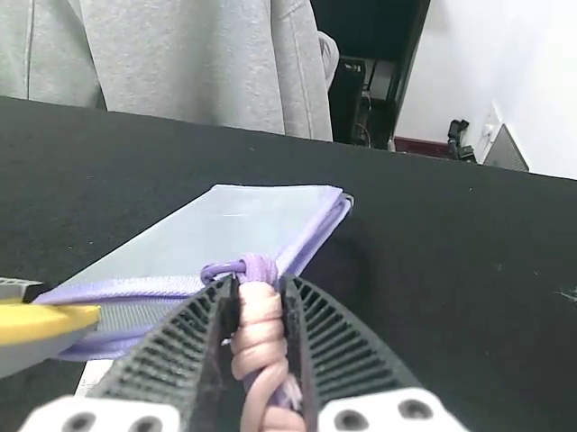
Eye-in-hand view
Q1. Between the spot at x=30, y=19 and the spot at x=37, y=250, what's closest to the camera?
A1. spot at x=37, y=250

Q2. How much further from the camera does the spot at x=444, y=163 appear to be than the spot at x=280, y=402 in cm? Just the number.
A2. 33.8

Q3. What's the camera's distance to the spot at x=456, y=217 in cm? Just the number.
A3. 38.5

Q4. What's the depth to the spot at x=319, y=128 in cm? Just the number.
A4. 69.7

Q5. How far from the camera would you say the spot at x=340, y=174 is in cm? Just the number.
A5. 43.7

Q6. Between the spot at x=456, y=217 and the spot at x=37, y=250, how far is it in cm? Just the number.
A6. 37.5

